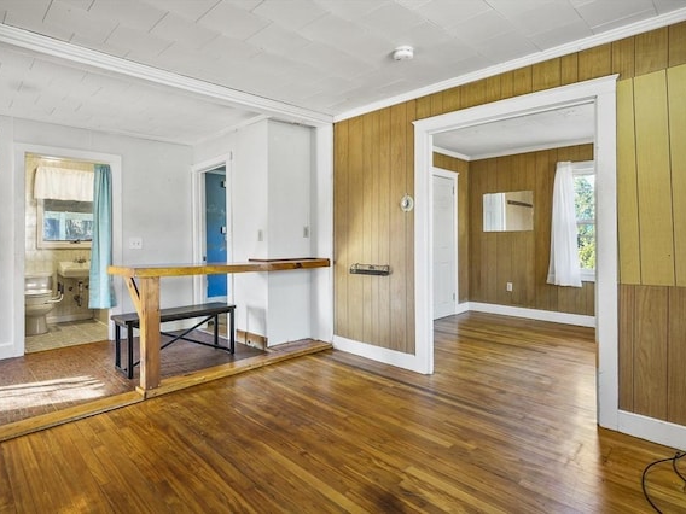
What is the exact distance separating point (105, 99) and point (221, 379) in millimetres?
2655

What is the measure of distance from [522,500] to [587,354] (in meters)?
2.84

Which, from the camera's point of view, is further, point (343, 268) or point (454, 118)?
point (343, 268)

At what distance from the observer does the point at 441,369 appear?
3.68 m

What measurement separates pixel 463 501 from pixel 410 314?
1.94m

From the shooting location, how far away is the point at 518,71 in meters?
2.94

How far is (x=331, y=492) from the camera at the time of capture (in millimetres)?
1920

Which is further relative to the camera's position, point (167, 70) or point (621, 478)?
point (167, 70)

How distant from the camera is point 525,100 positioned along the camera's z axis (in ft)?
9.48

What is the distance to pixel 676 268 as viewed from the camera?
91.7 inches

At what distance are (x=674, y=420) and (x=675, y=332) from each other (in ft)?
1.64

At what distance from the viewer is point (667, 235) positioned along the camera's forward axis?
2.35m

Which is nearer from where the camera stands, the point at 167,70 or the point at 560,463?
the point at 560,463

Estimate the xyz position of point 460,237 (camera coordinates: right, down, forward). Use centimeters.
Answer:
(185, -31, 646)

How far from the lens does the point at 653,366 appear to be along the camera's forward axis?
2.41 m

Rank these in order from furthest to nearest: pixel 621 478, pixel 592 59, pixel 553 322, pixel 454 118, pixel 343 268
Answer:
pixel 553 322, pixel 343 268, pixel 454 118, pixel 592 59, pixel 621 478

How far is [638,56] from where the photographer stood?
7.99 feet

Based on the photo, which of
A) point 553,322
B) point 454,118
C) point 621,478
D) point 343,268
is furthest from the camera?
point 553,322

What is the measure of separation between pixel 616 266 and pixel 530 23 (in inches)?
60.6

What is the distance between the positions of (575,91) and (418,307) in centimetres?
198

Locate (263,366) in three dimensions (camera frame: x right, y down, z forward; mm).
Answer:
(-729, 1007, 3773)

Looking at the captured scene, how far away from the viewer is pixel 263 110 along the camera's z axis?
3726 mm

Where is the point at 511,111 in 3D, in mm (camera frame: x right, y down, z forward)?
(1220, -1054, 2971)
